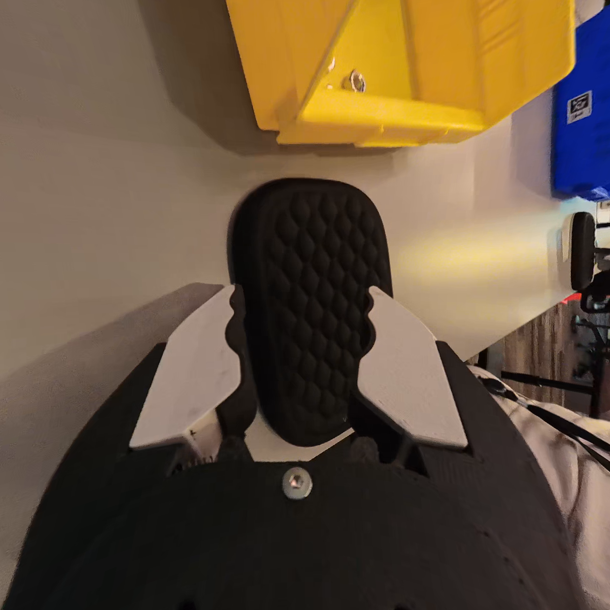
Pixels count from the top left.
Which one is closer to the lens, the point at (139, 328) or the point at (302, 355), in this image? point at (139, 328)
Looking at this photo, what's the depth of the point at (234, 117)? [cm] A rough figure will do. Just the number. 15
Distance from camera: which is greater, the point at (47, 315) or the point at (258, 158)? point at (258, 158)
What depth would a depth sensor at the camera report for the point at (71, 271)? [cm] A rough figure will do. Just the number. 11
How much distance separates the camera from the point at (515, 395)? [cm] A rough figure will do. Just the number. 42
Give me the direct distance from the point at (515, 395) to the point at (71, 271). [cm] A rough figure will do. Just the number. 56
